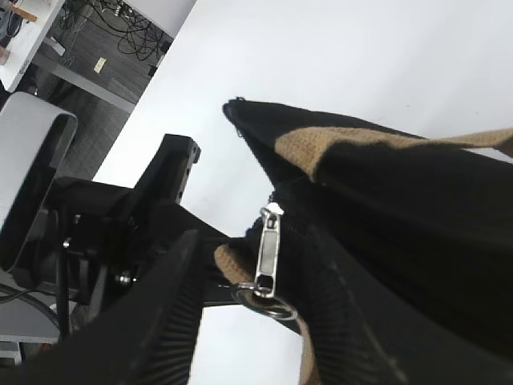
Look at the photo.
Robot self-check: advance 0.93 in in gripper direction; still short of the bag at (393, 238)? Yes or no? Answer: No
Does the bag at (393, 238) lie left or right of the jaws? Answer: right
